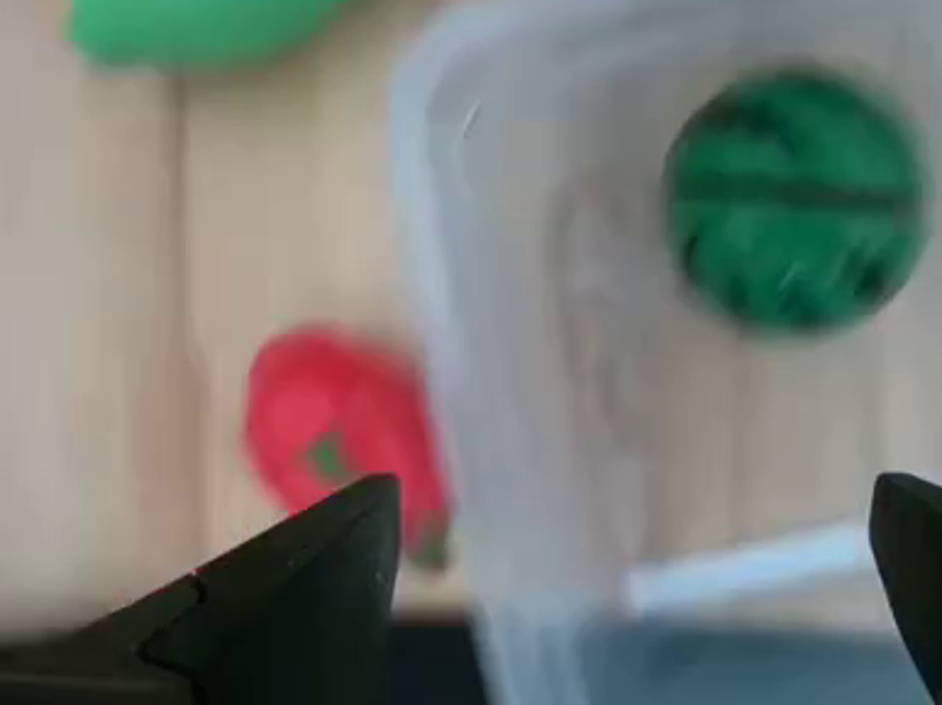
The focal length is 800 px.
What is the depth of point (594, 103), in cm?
22.4
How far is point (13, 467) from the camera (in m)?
0.25
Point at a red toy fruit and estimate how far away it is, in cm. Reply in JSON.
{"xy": [333, 401], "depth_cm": 19.0}
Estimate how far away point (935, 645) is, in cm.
9.2
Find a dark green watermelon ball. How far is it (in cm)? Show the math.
Position in the image: (794, 164)
Edges: (789, 71), (801, 329)
Apparent size = √((801 - 789)² + (329 - 71)²) = 258 px
Physical size ≈ 5.4 cm
Depth = focal length · physical size / apparent size = 800 · 5.4 / 258 = 16.7 cm
